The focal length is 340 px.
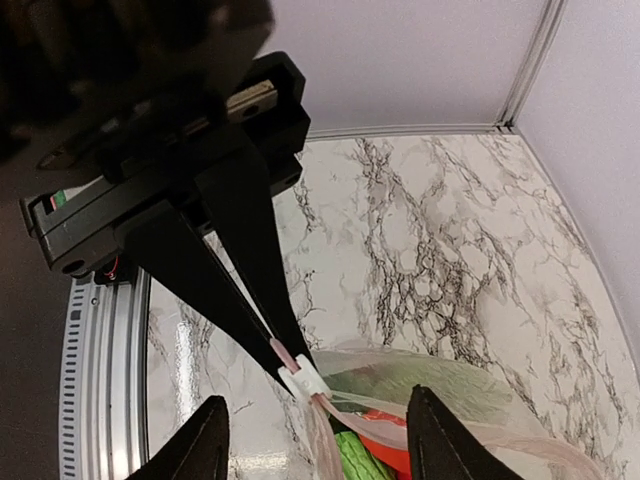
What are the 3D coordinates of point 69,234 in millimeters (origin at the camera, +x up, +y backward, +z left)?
(1, -81, 68)

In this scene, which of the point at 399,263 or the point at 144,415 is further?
the point at 399,263

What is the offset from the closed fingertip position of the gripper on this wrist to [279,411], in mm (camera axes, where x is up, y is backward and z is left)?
(-144, -262, 37)

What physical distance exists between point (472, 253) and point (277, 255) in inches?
17.41

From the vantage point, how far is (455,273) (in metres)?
0.450

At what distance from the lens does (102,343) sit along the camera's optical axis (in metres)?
0.389

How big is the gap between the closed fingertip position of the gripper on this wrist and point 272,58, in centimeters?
11.1

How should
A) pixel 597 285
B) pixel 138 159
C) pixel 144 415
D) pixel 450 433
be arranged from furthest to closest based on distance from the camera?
pixel 597 285 > pixel 144 415 > pixel 138 159 > pixel 450 433

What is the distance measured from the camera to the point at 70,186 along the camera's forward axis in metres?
0.081

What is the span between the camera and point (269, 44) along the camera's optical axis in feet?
1.605

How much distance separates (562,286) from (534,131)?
35.1 cm

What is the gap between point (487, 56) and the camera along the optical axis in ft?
1.779

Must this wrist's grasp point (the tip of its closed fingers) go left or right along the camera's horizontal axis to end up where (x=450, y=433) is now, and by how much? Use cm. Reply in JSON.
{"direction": "right", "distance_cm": 3.1}

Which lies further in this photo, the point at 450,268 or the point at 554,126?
the point at 554,126

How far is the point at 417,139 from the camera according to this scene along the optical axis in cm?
59.5

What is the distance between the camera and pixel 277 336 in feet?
0.326

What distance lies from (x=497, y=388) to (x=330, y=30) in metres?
0.569

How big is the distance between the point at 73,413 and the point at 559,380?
0.648 metres

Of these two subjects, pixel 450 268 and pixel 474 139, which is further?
pixel 474 139

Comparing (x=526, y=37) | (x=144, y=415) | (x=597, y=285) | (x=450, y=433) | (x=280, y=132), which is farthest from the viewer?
(x=526, y=37)

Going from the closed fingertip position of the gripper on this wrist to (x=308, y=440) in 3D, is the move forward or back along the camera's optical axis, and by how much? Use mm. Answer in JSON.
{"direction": "forward", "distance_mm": 245}

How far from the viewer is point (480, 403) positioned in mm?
351

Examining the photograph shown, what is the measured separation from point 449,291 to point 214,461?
41.6cm

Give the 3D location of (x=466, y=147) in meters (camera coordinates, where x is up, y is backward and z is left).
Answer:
(0.169, -0.589, -0.290)

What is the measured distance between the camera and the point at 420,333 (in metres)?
0.405

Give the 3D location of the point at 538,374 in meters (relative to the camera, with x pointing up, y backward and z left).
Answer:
(-0.182, -0.366, -0.302)

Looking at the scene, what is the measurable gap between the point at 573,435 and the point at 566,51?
64.1 centimetres
